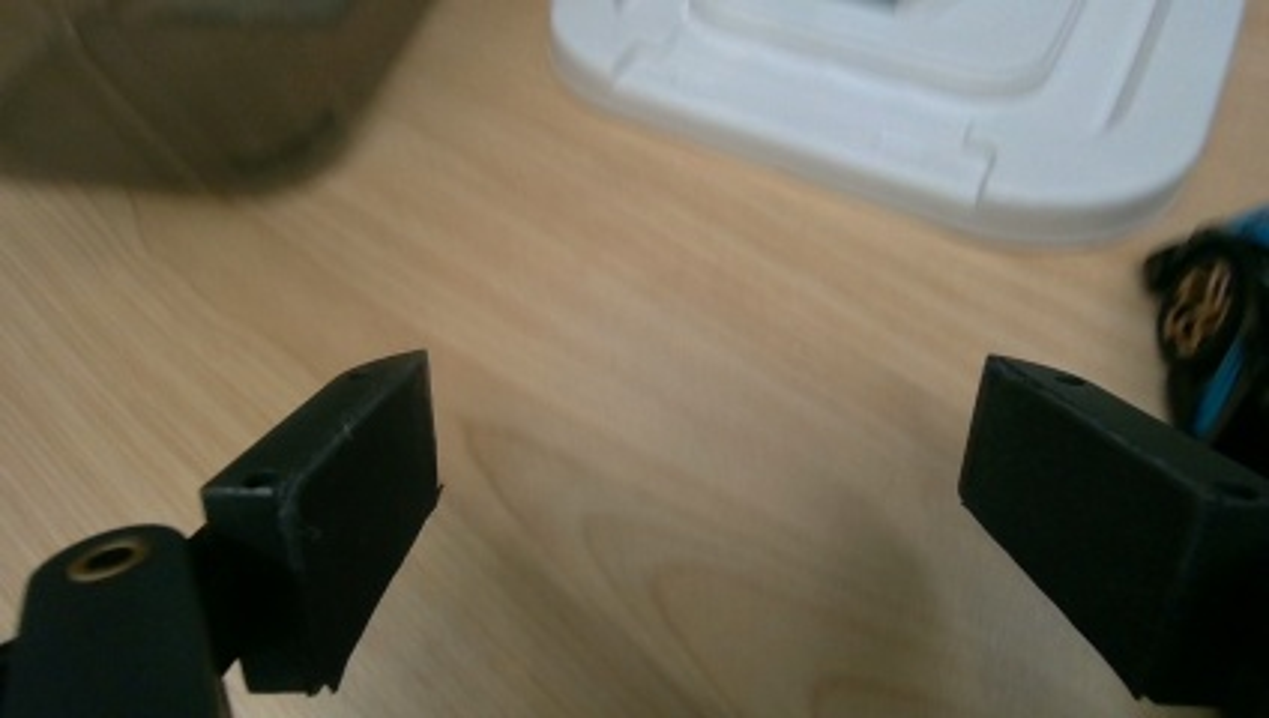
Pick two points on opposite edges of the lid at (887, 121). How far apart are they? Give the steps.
Actual size ≈ 12.8 cm
Endpoints: (647, 121), (1210, 121)
Size in the image = 1210 − 647 = 563 px
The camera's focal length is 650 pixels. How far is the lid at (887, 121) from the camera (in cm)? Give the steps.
Distance from the camera = focal length × actual size ÷ size in the image = 650 × 12.8 ÷ 563 = 14.8 cm
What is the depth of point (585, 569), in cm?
11.1
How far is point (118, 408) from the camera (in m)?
0.134
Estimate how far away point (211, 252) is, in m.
0.156
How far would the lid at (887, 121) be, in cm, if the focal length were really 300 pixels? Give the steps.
Distance from the camera = focal length × actual size ÷ size in the image = 300 × 12.8 ÷ 563 = 6.8 cm
